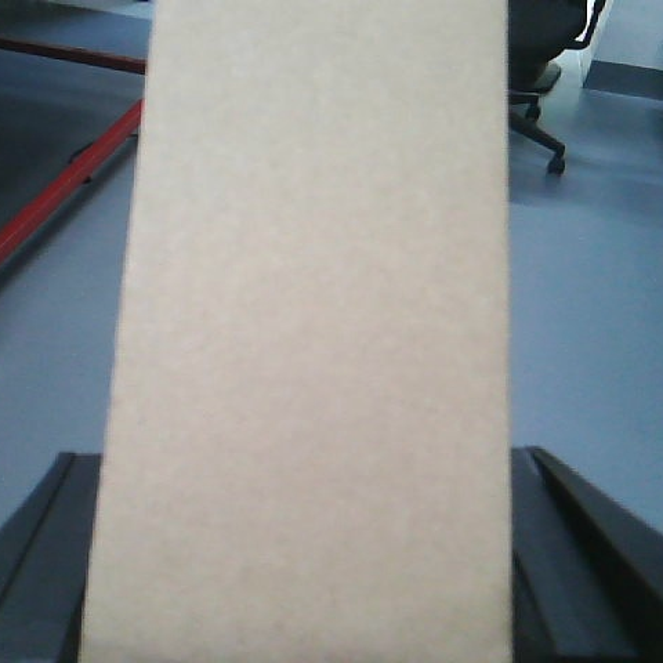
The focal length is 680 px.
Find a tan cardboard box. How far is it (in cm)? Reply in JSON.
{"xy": [304, 332], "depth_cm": 8.1}
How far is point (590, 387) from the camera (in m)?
1.31
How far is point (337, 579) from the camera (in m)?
0.08
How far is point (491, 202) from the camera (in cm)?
8.4
